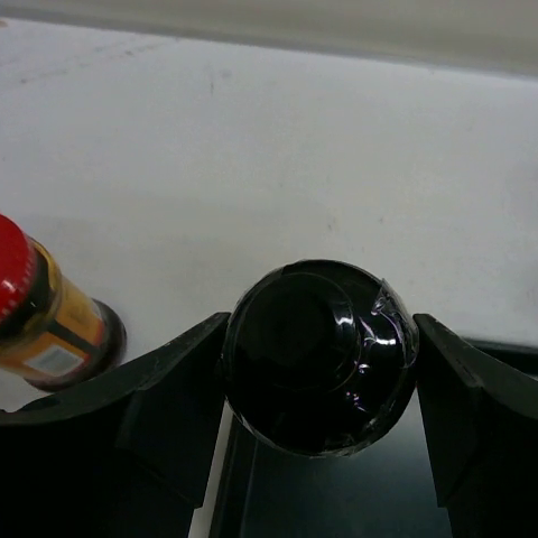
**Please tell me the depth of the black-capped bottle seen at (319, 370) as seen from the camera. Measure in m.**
0.111 meters

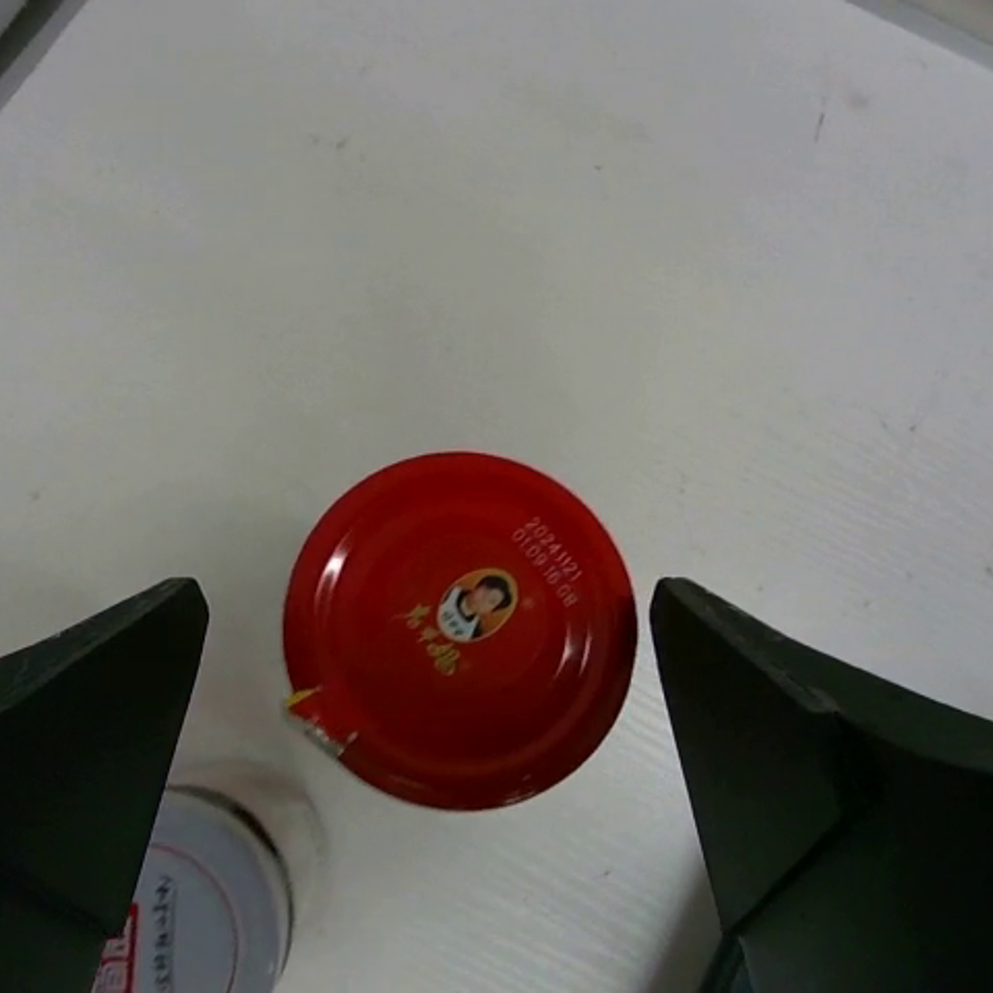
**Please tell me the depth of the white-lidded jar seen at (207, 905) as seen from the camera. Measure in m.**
0.170 meters

